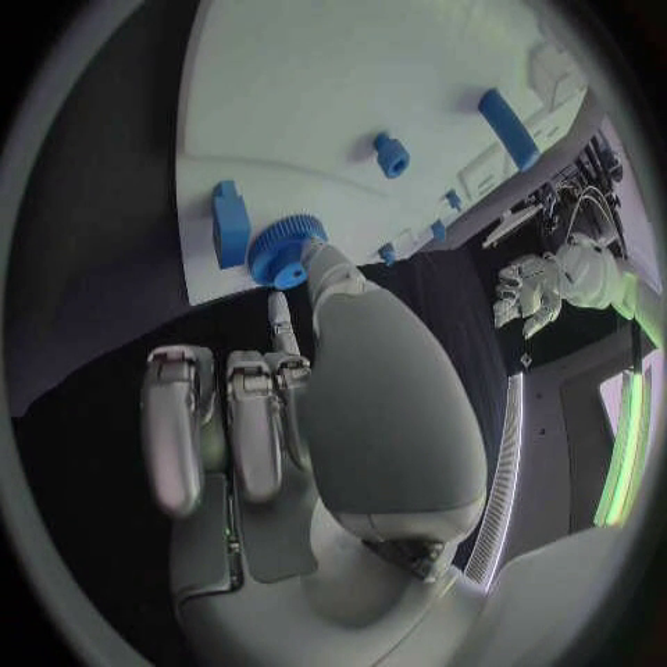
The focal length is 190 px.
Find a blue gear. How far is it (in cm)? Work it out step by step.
Pixel: (274, 257)
Edge pixels: (266, 285), (304, 214)
Span in the image = √((304 - 266)² + (285 - 214)²) = 81 px
True span ≈ 5.2 cm
Distance from the camera = focal length × true span / span in the image = 190 × 5.2 / 81 = 12.2 cm
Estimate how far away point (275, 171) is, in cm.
7.6
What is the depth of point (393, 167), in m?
0.07
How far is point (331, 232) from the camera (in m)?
0.16
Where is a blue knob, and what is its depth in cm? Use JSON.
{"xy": [392, 156], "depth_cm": 6.5}
